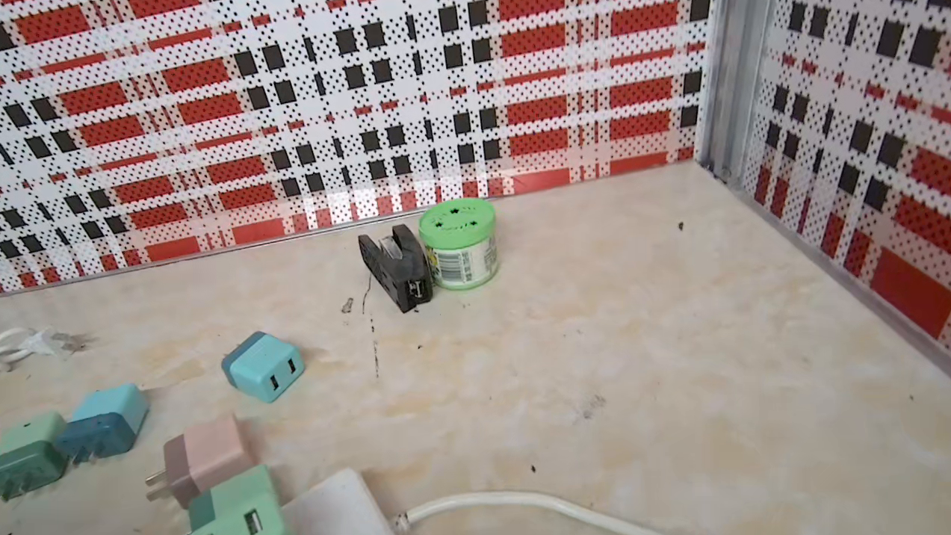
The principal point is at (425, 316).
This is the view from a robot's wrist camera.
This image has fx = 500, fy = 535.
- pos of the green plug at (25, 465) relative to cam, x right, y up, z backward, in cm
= -28.1, -9.5, -33.8
